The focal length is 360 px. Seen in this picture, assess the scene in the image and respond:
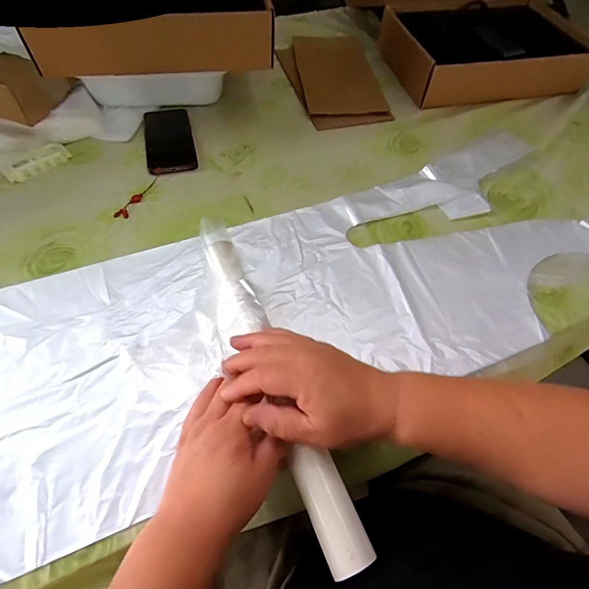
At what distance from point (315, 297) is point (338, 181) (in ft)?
0.73

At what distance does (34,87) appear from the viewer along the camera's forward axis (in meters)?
0.59

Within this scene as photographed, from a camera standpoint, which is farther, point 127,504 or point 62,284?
point 62,284

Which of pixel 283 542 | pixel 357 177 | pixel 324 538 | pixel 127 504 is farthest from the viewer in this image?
pixel 357 177

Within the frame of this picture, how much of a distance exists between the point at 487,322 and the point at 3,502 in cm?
54.3

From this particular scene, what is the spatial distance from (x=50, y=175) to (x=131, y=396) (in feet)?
1.29

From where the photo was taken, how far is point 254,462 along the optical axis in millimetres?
298

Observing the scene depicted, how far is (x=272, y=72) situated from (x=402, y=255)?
0.50 m

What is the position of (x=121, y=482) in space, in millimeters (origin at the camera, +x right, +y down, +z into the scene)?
(-165, 179, 341)

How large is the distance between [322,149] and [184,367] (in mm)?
425

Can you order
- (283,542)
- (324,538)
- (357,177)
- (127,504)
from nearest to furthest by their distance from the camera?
(324,538) < (127,504) < (283,542) < (357,177)

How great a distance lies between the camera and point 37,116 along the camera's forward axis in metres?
0.57

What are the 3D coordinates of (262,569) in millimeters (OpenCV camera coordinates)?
(-34, 293, 381)

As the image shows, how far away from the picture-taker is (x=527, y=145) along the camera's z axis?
629 mm

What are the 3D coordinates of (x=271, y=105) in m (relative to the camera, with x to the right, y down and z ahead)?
(-0.044, -0.358, 0.674)

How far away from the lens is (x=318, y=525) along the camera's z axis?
0.30m

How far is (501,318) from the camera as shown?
0.45m

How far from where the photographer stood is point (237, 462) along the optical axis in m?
0.29

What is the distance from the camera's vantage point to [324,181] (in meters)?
0.57

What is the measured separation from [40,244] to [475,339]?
0.58 m

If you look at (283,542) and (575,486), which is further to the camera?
(283,542)

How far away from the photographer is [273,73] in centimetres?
72.8

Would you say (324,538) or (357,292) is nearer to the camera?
(324,538)
